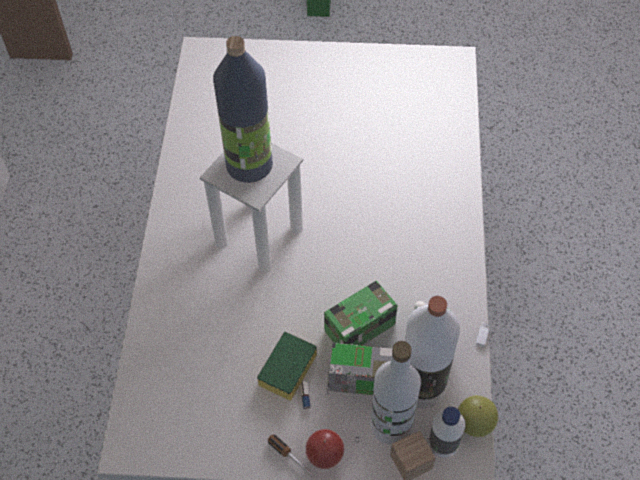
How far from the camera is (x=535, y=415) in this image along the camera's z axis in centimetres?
249.4

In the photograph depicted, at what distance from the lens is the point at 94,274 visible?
9.034ft

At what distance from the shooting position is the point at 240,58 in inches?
58.38

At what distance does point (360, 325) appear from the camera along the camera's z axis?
1709 millimetres

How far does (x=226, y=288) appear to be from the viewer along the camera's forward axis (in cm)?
184.5

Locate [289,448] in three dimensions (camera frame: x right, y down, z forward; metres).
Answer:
(-0.054, 0.370, 1.642)

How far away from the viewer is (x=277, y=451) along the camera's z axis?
1645mm

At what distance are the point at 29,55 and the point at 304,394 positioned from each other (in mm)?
2039

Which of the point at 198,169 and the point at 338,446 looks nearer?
the point at 338,446

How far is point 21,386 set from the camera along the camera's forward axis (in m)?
2.555

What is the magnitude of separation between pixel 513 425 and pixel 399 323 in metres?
0.841

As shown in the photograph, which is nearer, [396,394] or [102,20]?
[396,394]

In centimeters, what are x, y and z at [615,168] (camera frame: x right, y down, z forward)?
(94.4, -22.8, 295.6)

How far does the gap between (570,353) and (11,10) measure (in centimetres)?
208.2

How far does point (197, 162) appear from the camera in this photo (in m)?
2.023

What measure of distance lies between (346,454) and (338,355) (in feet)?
0.577
